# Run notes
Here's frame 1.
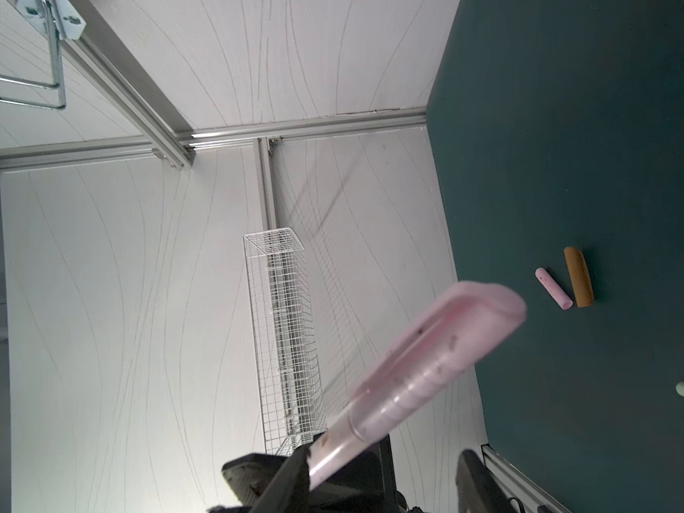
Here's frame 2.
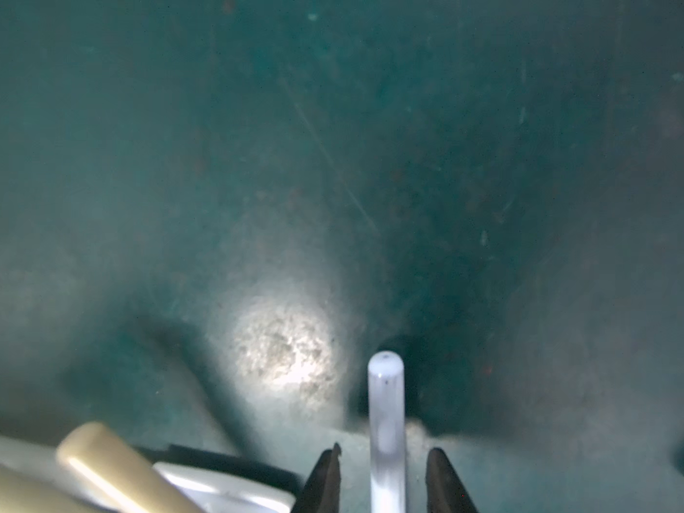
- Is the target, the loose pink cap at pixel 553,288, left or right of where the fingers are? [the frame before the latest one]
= right
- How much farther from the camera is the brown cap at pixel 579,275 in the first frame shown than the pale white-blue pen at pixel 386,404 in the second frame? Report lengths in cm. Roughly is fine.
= 23
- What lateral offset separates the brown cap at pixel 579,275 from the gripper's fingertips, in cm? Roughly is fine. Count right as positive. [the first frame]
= 20
